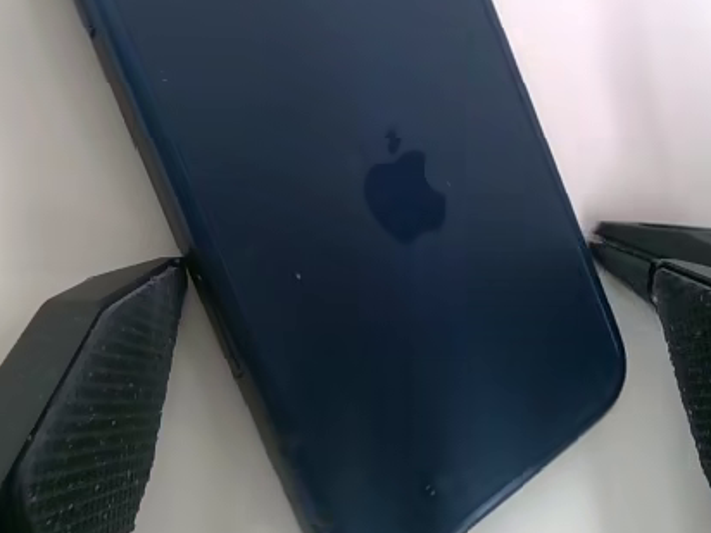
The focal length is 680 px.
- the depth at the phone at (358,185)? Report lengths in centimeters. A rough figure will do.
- around 11cm
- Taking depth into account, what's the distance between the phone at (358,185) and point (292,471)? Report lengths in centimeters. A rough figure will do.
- around 4cm
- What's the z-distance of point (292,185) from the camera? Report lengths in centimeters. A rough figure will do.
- around 10cm
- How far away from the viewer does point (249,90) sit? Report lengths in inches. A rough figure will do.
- around 4in
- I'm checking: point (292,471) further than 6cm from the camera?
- yes
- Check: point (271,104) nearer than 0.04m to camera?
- no
